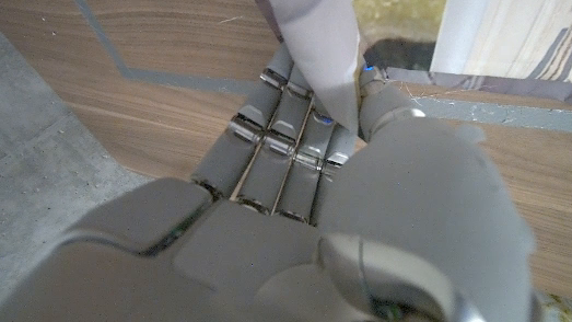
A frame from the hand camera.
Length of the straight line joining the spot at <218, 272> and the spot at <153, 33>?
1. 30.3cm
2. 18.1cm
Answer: 1
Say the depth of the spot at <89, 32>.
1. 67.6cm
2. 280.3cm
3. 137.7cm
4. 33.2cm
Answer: 4
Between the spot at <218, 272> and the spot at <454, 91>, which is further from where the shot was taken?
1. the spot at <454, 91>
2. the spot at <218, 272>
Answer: 1
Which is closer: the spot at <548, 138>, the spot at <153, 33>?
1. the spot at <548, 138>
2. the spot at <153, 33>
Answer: 1
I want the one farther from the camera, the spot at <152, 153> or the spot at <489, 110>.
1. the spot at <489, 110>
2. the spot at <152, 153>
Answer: 2
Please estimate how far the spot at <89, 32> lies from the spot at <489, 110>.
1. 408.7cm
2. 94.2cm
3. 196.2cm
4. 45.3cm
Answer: 4
